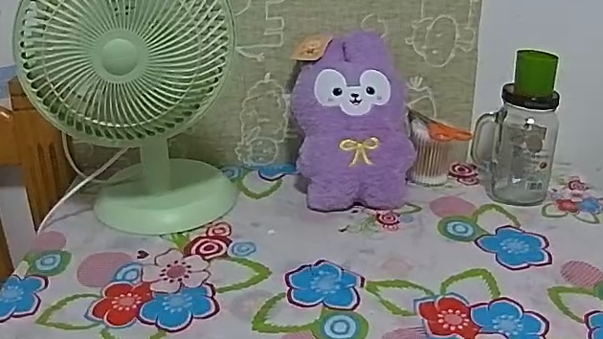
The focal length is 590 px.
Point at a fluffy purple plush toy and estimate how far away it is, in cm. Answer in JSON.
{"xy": [354, 121], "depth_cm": 67.6}
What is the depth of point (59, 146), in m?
0.731
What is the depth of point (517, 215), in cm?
68.9
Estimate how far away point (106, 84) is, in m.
0.509
